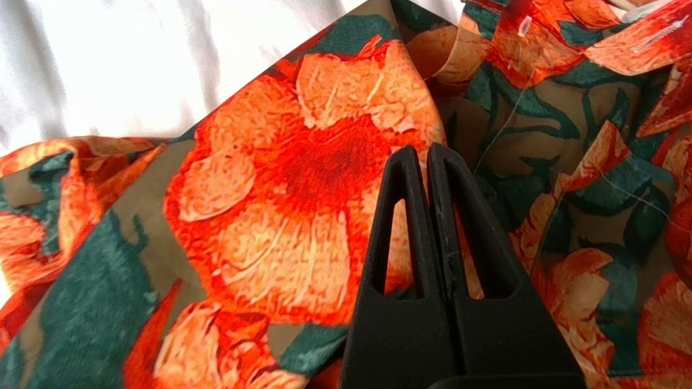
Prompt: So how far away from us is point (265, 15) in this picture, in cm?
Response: 22.0 centimeters, roughly.

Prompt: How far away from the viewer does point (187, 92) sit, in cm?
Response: I'd say 20.8 centimeters.

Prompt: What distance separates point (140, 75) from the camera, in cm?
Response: Close to 20.5 centimeters.

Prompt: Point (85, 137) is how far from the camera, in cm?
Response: It's 18.6 centimeters away.

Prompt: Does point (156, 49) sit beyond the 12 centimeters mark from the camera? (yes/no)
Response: yes

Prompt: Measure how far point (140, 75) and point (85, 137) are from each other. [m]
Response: roughly 0.037 meters

